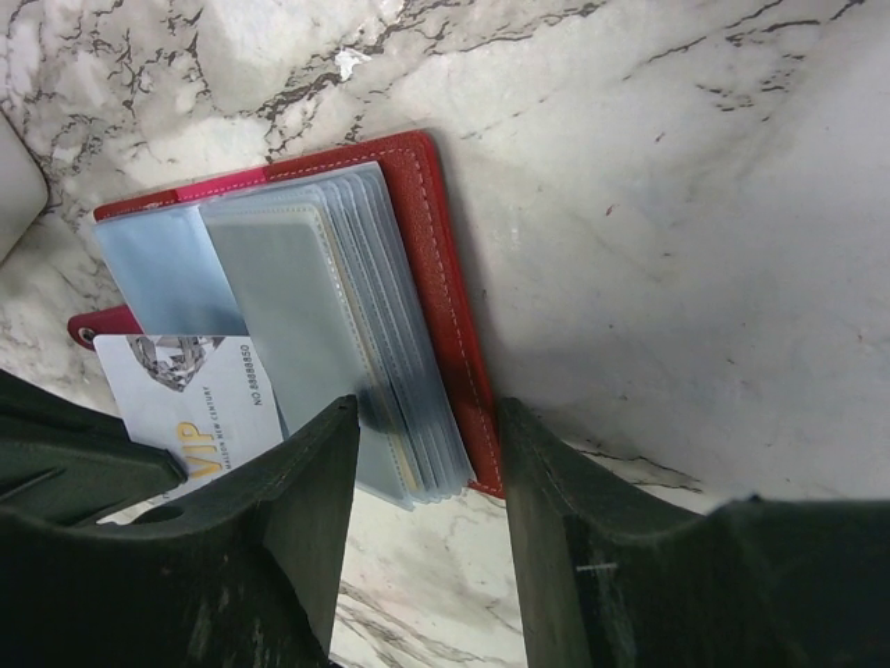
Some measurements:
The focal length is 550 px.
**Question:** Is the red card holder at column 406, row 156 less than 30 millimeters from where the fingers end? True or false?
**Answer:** False.

